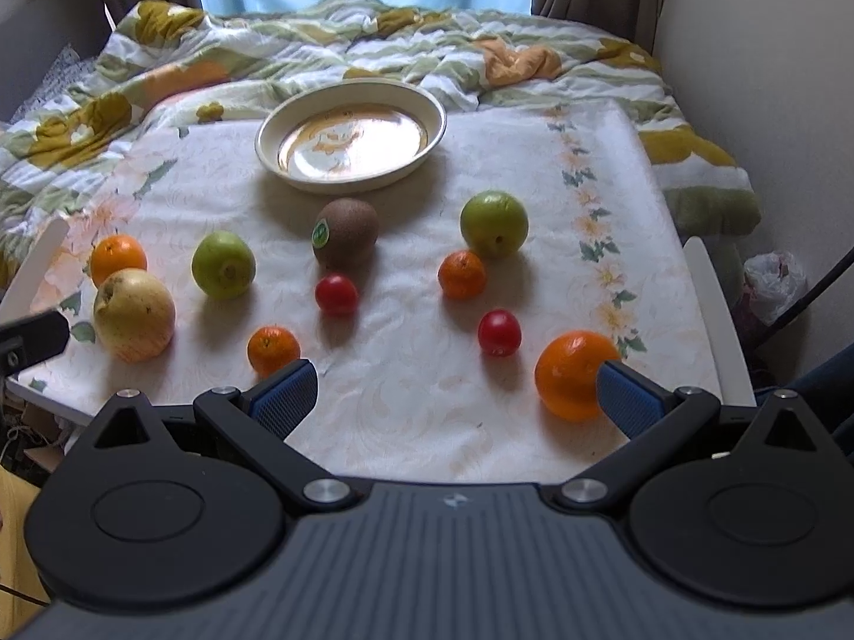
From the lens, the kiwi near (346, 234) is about 32 cm away.
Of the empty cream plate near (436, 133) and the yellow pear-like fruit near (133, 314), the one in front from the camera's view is the yellow pear-like fruit.
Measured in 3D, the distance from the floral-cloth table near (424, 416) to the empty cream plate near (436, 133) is 27 cm.
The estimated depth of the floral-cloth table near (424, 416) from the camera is 27 cm.
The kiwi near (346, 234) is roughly 5 cm across.
